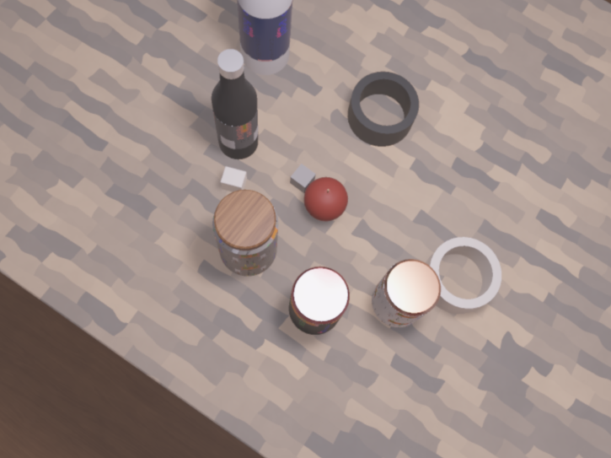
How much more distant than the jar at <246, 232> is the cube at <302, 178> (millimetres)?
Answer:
155
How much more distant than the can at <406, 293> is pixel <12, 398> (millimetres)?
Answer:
690
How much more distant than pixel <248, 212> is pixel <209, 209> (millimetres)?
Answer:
154
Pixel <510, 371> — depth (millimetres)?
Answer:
924
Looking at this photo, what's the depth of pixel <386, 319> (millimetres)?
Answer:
901
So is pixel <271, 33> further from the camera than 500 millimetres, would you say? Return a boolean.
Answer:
true
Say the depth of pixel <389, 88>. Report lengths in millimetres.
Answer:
1011
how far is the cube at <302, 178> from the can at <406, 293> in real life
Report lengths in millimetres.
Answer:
239
